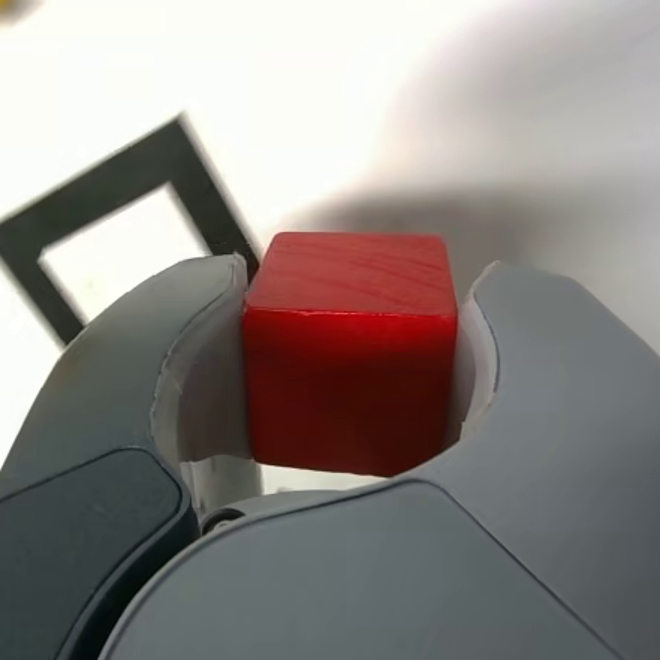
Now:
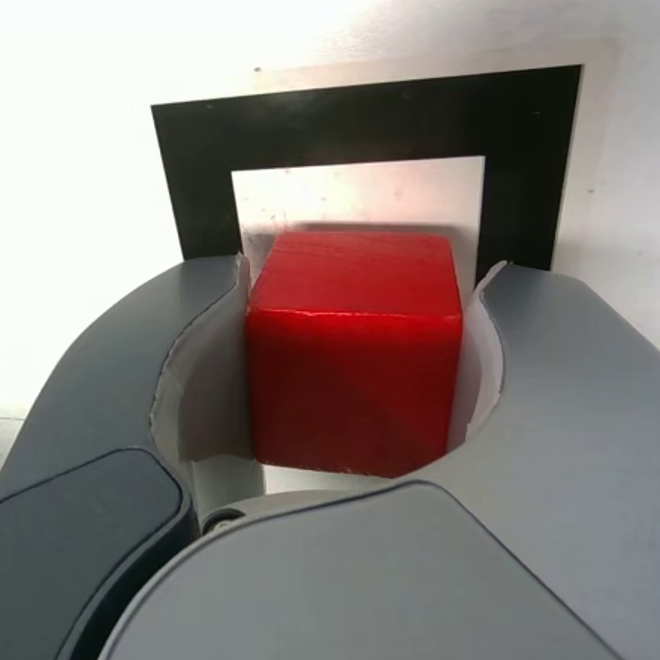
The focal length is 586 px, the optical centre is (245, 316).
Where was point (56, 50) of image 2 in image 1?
out of view
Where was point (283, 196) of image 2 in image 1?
[75, 257]
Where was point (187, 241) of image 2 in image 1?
[39, 308]
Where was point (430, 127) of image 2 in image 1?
[127, 182]
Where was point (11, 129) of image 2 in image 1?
out of view
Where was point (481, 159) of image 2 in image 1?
[166, 188]
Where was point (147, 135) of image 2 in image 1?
out of view
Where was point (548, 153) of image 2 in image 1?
[199, 168]
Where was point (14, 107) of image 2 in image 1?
out of view
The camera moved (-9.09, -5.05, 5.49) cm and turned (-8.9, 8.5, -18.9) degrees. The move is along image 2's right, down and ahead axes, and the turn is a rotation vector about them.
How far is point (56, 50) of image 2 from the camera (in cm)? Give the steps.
In image 1: out of view, so can't triangulate
Depth by eye ≈ 14.3 cm
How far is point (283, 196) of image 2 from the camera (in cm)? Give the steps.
In image 1: (75, 257)
Lens distortion: small
Without the rotation = (75, 257) rotated by (8.9, -8.5, 18.9) degrees = (16, 86)
Parallax in x = 16 - 283 = -267 px
Pixels from centre = 16 - 245 = -229 px
Depth = (focal length · move right - pixels from centre · move ahead) / parallax = (586 · (-9.09) - (-229) · 5.49) / (-267) = (-5326.74 - (-1257.21)) / (-267) = -4069.53 / (-267) = 15.2 cm
